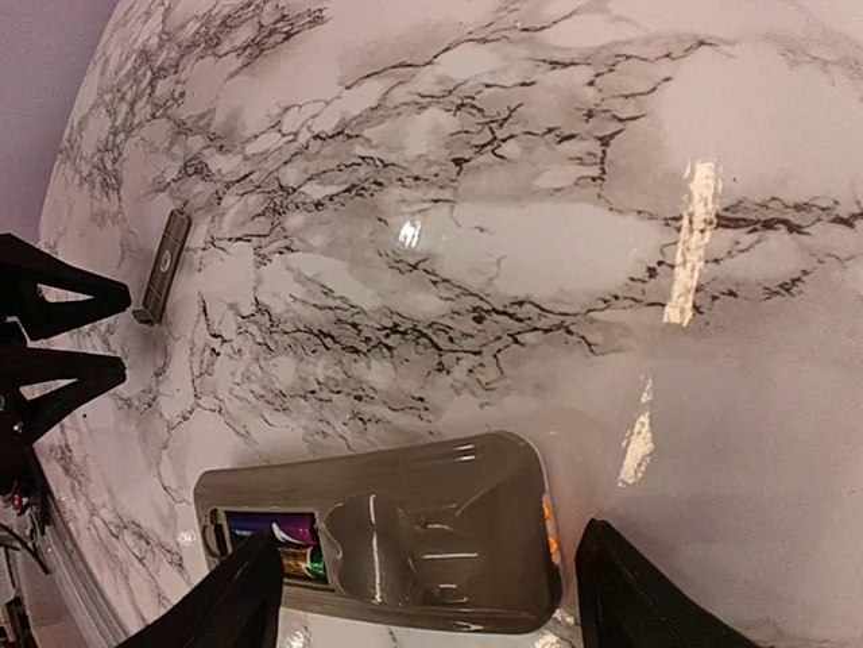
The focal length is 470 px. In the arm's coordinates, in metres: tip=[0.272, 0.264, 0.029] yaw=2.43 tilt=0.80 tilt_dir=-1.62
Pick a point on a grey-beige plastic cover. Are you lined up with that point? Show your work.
Grey-beige plastic cover: pixel (433, 529)
Going straight down, the gripper lands at: (432, 552)
Error right in the image ~ 0.000 m
Error up in the image ~ 0.005 m
Image right, in the arm's axes = (cos(yaw), sin(yaw)) = (cos(2.43), sin(2.43)) = (-0.757, 0.653)
Image up, in the arm's axes = (-sin(yaw), cos(yaw)) = (-0.653, -0.757)
Move = error right * image right + error up * image up = 0.000 * (-0.757, 0.653) + 0.005 * (-0.653, -0.757) = (-0.003, -0.004) m
Goal = tip + move = (0.272, 0.264) + (-0.003, -0.004) = (0.269, 0.260) m
Length of the move = sqrt((-0.003)**2 + (-0.004)**2) = 0.005 m
Lined up (within 0.02 m)? 0.005 < 0.02, so yes
